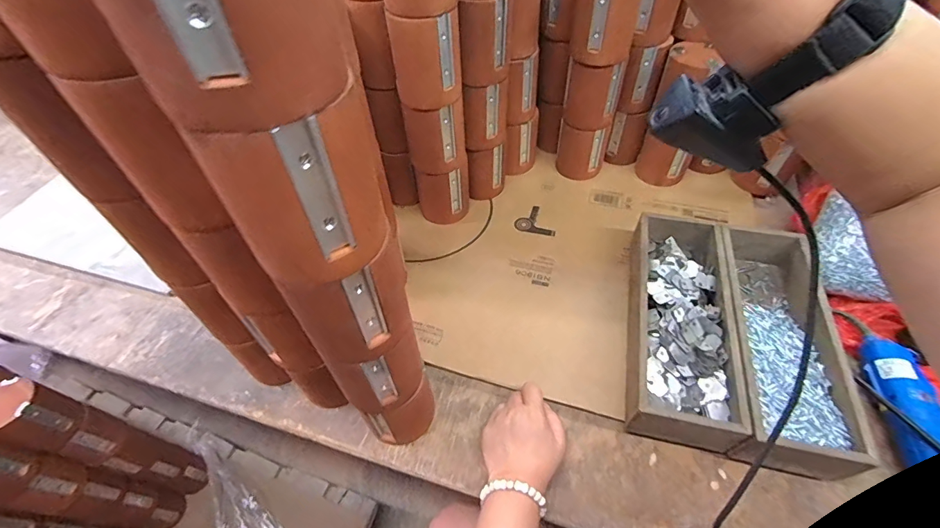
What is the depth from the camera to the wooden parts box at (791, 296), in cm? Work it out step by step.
Opposite edges: (768, 231), (768, 469)
Physical size across the view ≈ 28.6 cm
Size in pixels = 469 - 231 = 238 px
Focal length ≈ 420 px
Distance = focal length * physical size / size in pixels = 420 * 28.6 / 238 = 50.5 cm
